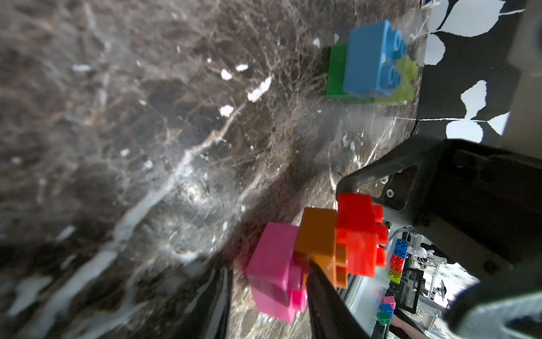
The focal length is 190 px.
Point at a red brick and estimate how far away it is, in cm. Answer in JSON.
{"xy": [355, 234], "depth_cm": 9.5}
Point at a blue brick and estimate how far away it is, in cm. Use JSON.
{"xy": [366, 58], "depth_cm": 10.3}
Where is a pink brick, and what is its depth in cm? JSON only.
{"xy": [273, 264], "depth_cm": 9.2}
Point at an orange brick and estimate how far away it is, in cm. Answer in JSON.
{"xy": [318, 232], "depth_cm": 9.8}
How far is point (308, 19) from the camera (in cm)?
11.1
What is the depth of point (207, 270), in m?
0.088
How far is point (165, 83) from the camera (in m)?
0.062
